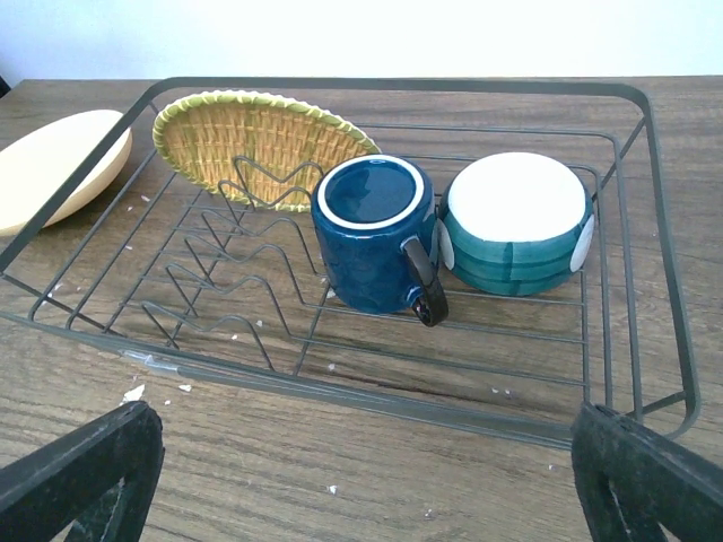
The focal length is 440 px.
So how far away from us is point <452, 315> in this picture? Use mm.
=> 345 mm
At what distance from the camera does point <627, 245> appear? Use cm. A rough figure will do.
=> 30 cm
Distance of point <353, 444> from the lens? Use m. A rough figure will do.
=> 0.30 m
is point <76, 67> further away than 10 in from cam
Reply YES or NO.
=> YES
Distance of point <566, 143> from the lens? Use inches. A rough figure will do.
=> 17 in
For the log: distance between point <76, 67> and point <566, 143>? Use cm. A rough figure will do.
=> 70 cm
